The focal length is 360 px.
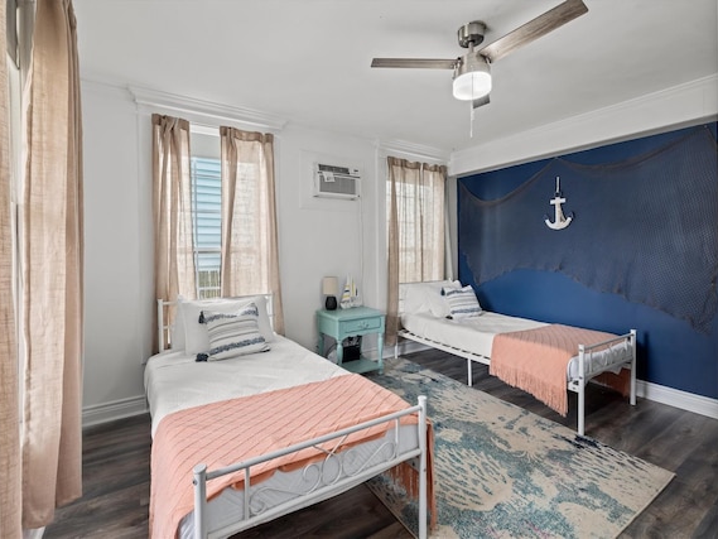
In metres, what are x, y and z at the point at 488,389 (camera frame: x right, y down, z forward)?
(1.25, 1.16, 3.47)

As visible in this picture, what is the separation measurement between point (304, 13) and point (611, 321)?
11.9 feet

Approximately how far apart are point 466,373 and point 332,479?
274 centimetres

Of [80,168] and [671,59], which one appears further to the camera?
[671,59]

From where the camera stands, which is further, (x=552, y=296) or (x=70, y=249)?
(x=552, y=296)

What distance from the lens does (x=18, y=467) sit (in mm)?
766

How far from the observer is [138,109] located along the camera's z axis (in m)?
2.93

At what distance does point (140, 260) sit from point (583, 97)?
3959 millimetres

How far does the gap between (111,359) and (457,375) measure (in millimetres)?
3188

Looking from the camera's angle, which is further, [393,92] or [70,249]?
[393,92]

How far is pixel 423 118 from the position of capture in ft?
11.6

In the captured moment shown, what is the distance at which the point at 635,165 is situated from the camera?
10.8 feet

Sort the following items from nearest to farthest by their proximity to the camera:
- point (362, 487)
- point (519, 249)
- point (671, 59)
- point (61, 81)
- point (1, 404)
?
point (1, 404)
point (61, 81)
point (362, 487)
point (671, 59)
point (519, 249)

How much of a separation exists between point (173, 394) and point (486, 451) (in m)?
2.00

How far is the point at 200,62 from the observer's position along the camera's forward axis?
2523 mm

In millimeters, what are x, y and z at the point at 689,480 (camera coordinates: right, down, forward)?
(1945, 1241, 2116)

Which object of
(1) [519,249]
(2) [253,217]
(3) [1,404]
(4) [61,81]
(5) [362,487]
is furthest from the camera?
(1) [519,249]

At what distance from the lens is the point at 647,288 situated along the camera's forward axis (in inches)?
127

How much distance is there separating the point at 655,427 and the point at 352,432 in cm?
263

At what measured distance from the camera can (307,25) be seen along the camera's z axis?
2127 millimetres

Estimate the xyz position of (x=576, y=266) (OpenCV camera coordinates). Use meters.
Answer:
(2.24, -0.02, 3.72)

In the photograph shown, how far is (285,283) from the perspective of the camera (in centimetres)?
366

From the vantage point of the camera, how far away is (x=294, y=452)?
142 centimetres
